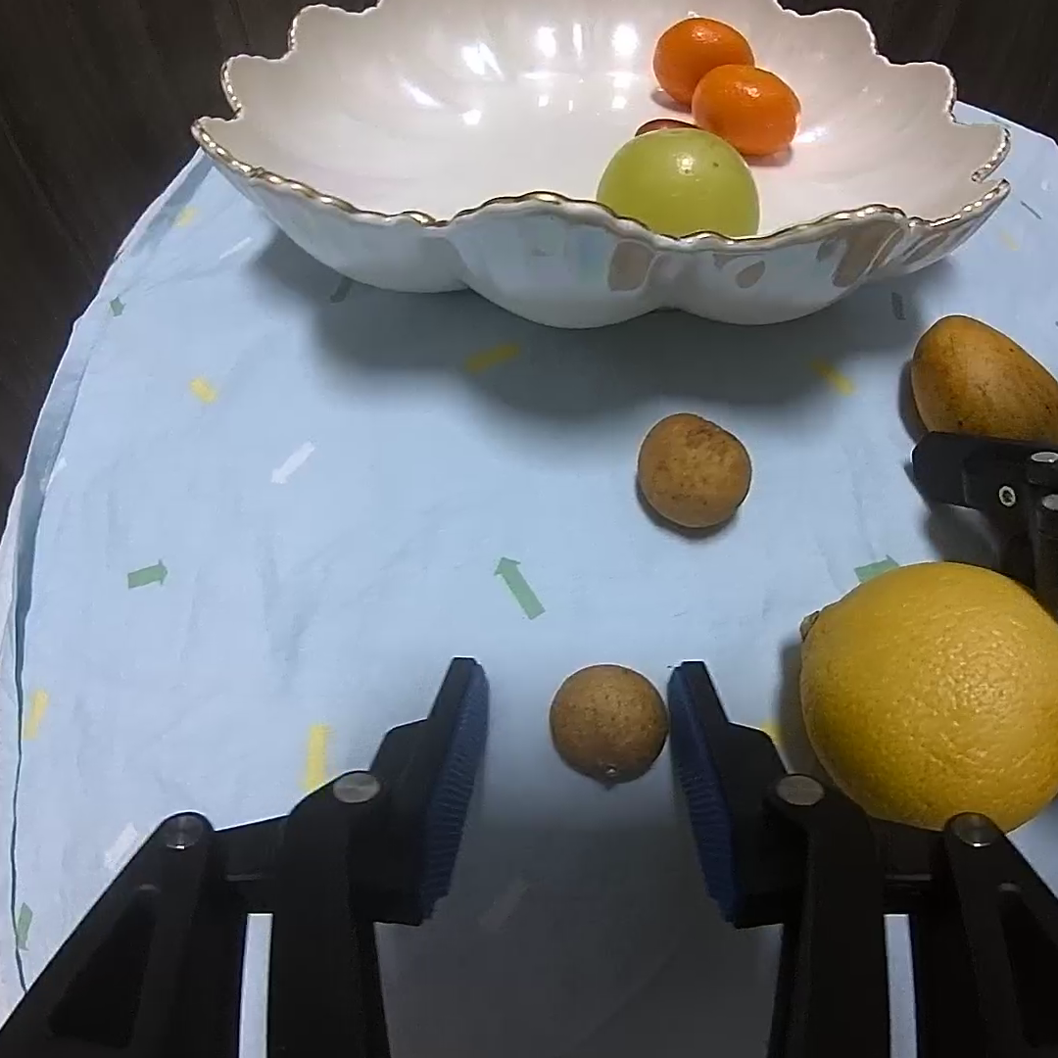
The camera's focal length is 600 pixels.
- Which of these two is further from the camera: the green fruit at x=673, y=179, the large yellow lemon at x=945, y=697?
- I think the green fruit.
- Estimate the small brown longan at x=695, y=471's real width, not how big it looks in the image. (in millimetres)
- About 26 mm.
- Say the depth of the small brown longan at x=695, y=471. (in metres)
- Estimated at 0.129 m.
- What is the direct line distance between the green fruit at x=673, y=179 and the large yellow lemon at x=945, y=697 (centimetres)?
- About 13.5 cm apart.
